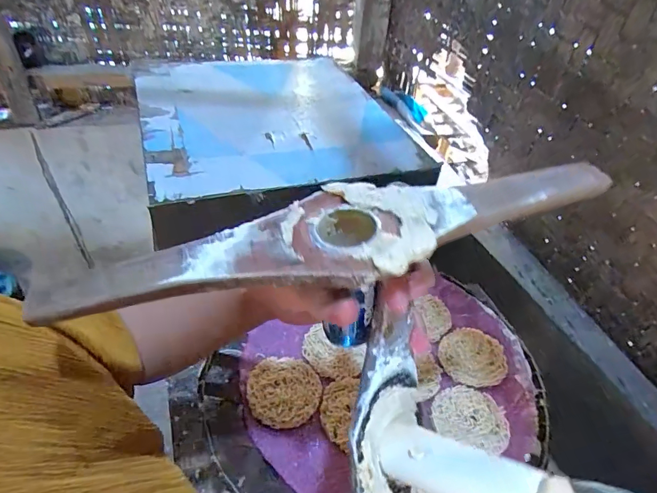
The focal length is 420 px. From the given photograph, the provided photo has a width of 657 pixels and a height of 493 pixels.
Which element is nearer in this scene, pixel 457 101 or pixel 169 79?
pixel 169 79

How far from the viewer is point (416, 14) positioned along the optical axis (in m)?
1.195

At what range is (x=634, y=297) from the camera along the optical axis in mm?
654

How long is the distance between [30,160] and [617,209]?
1418 millimetres

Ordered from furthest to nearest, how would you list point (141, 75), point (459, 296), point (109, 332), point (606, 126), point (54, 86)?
point (54, 86), point (141, 75), point (606, 126), point (459, 296), point (109, 332)

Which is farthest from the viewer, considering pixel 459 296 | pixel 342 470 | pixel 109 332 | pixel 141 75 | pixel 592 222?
pixel 141 75

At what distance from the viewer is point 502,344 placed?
1.726 feet

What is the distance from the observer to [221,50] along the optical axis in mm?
1323

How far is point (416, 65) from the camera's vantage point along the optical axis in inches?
48.17

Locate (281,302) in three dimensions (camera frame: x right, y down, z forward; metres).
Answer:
(-0.032, 0.038, 0.282)

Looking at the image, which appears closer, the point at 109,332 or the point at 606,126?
the point at 109,332

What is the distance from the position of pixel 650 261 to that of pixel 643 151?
0.163m

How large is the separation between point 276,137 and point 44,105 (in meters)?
0.822

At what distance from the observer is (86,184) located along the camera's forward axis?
1.264m

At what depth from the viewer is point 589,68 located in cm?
66.7

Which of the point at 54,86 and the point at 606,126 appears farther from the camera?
the point at 54,86

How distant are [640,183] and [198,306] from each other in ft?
2.128

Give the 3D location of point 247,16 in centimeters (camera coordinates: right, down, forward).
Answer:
(-24.7, -70.3, 127.0)

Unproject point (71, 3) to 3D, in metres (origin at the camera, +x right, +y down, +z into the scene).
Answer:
(-0.695, -0.658, 1.126)

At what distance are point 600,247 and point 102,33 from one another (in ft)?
4.428

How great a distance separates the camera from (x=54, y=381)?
0.244 meters

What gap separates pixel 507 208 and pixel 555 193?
38mm

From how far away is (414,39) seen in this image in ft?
4.091
